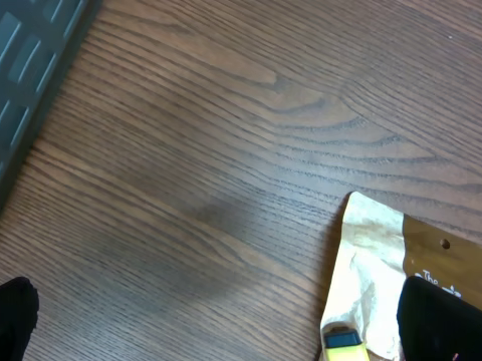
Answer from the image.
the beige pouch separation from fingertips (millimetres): 183
